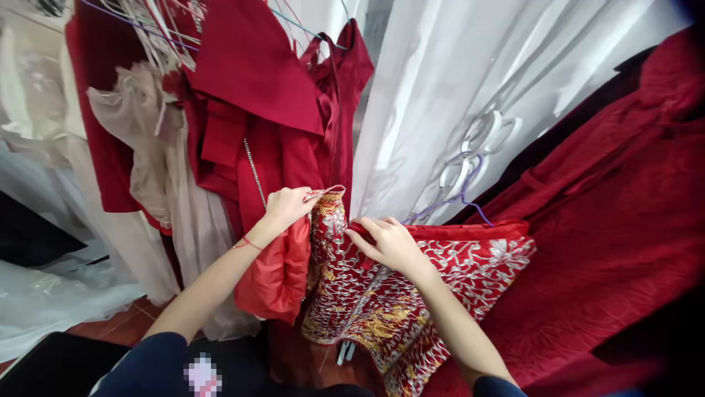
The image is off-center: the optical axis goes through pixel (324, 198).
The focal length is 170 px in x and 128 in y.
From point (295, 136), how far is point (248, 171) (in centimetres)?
15.6

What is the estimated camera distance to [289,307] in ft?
1.371

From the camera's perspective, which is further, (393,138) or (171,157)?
(393,138)

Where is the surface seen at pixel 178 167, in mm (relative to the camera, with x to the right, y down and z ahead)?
(-376, -108, 448)

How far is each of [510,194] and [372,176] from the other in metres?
0.378

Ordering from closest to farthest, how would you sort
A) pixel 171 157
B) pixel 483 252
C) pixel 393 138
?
1. pixel 483 252
2. pixel 171 157
3. pixel 393 138

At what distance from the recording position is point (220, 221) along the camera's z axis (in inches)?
20.12

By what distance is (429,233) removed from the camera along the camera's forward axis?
0.300m

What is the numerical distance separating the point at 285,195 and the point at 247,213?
251mm

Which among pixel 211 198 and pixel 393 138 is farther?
pixel 393 138

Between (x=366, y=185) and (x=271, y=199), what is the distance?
19.05 inches

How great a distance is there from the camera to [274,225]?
284 millimetres

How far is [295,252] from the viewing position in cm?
36.4

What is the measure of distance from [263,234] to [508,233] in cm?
45.5

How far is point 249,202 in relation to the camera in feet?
1.542

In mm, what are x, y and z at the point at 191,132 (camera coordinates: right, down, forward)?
(-252, -169, 330)

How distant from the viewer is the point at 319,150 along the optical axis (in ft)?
1.400

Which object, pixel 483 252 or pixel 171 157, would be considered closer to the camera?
pixel 483 252

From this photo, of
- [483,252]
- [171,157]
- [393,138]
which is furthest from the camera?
[393,138]

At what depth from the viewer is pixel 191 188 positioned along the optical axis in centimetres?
46.5

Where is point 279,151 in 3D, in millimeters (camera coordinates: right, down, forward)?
(-101, -144, 396)

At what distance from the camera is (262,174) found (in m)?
0.443

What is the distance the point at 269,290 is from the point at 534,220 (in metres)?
0.578
